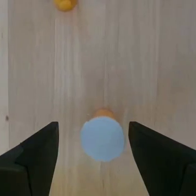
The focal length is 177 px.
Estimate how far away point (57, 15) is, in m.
0.162
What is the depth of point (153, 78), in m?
0.154
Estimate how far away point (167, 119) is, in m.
0.155
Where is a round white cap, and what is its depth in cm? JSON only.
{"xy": [103, 138], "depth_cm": 10.3}
